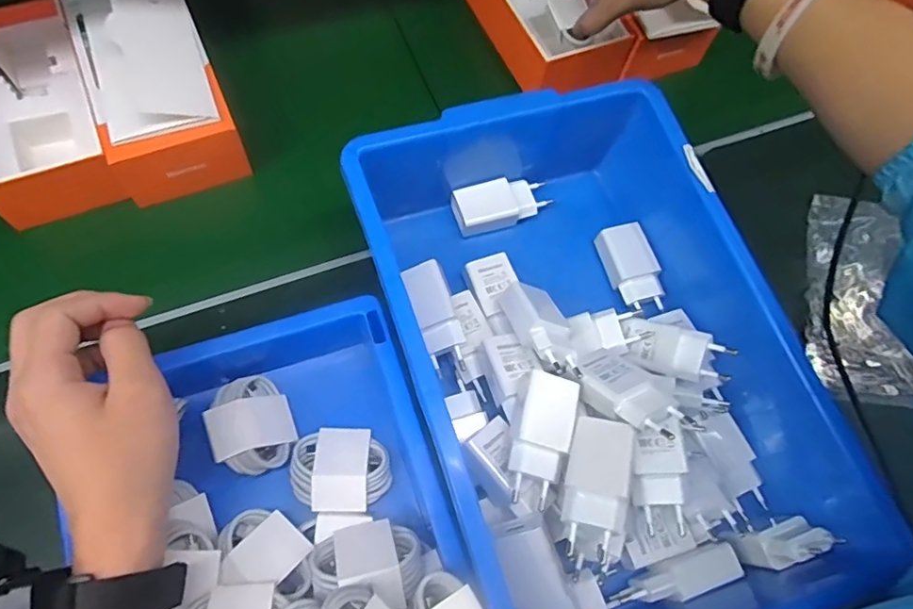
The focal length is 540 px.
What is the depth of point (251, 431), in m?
0.356
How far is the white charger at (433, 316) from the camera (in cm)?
39.1
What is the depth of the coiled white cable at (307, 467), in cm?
36.4
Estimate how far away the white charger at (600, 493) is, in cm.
32.9
